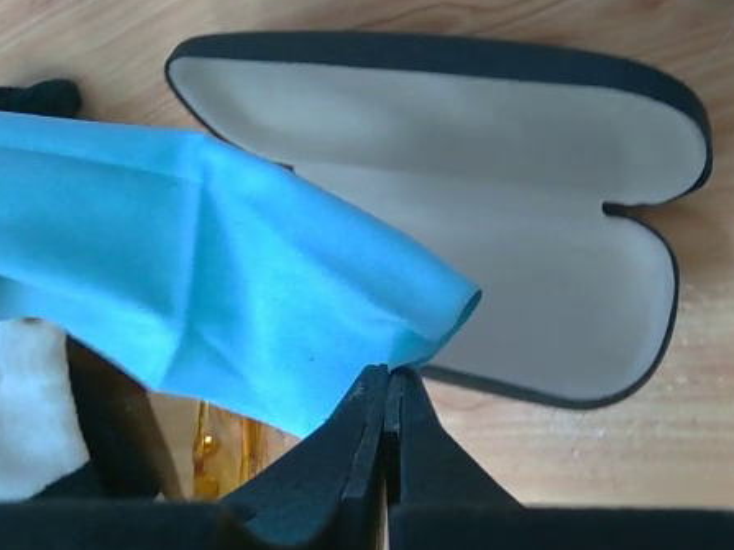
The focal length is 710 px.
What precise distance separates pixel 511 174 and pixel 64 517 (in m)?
0.18

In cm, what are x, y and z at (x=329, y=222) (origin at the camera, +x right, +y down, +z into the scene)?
(-0.7, -1.1, 14.7)

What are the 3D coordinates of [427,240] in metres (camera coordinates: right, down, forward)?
(0.021, -0.011, 0.234)

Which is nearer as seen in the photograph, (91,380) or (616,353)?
(616,353)

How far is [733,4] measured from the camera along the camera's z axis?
175 millimetres

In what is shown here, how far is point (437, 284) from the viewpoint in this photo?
5.23 inches

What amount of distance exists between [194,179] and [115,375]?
9.17 inches

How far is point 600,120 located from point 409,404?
89 millimetres

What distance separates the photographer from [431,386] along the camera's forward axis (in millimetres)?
263

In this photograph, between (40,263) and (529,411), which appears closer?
(40,263)

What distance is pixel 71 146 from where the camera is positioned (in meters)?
0.16

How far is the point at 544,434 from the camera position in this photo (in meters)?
0.24

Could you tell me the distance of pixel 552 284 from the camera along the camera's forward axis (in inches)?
8.10

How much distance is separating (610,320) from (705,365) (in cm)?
4.1

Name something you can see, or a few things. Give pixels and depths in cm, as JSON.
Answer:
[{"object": "light-blue cloth", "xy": [174, 271], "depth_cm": 16.0}, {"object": "open black case", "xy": [503, 214], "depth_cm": 22.0}]

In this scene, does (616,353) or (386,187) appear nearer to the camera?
(616,353)

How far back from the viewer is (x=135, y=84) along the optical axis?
295mm

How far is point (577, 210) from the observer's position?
0.676ft
